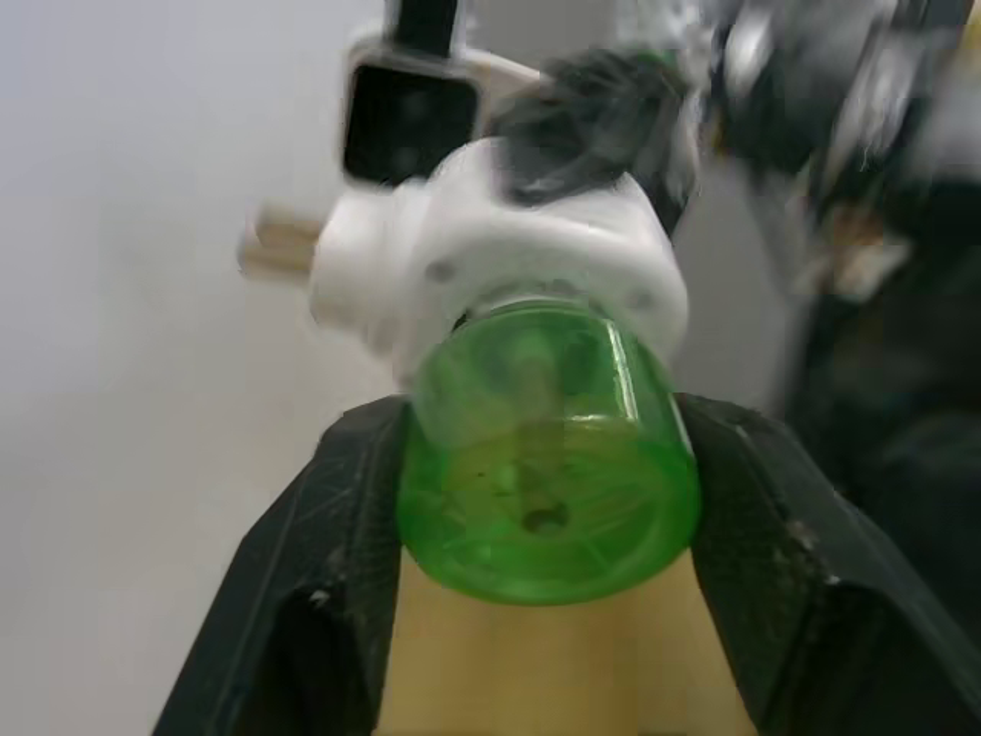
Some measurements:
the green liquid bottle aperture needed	4 cm
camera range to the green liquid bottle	8 cm
